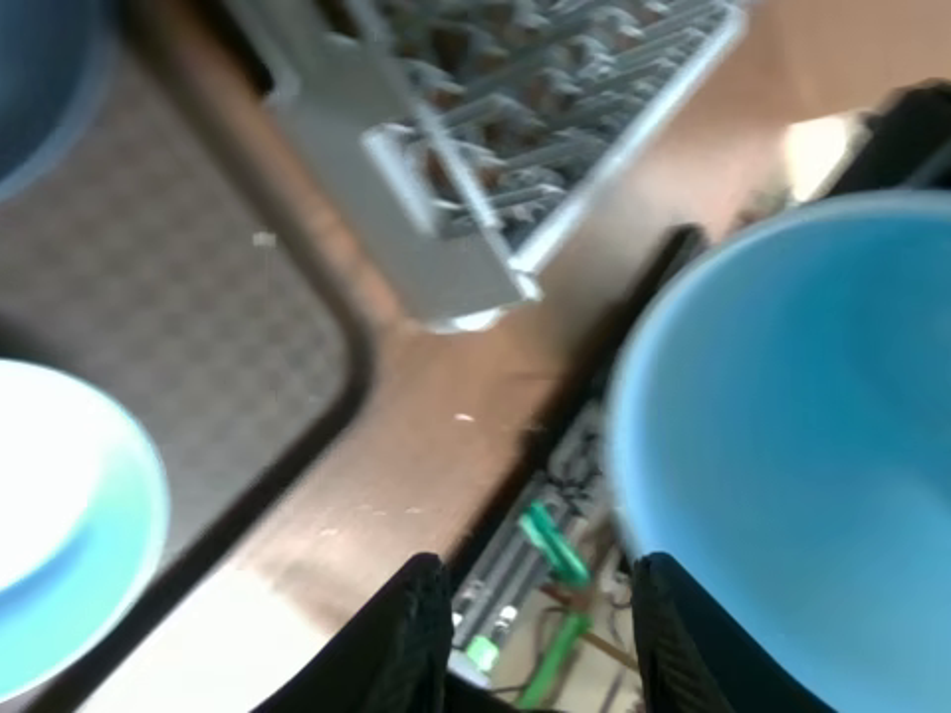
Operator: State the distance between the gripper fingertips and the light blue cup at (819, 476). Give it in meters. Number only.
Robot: 0.069
